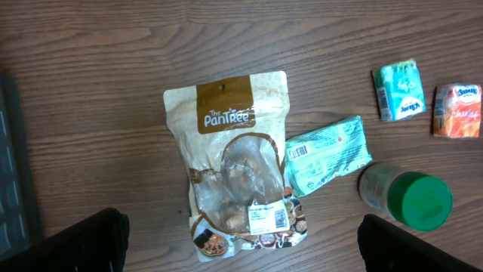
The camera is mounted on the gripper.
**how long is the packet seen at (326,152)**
0.113 m

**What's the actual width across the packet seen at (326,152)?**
0.066 m

